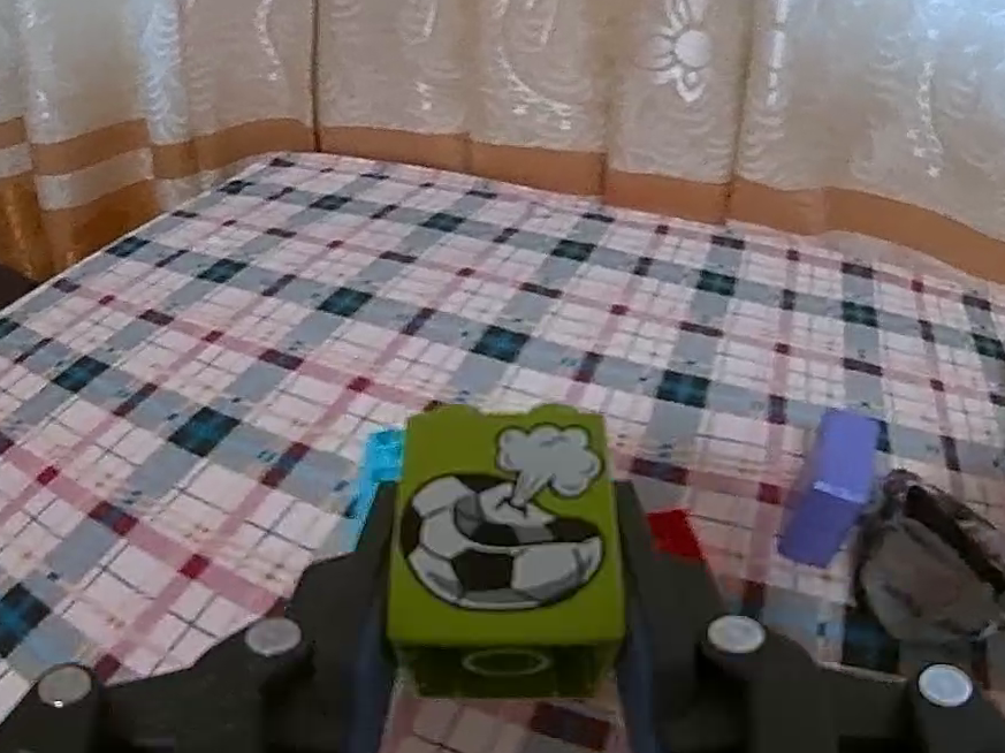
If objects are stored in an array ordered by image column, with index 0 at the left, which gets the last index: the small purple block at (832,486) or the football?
the small purple block
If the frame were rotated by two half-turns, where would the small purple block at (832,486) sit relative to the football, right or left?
right
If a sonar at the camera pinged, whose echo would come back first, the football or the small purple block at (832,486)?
the football
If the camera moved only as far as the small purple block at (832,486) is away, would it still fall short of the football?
no
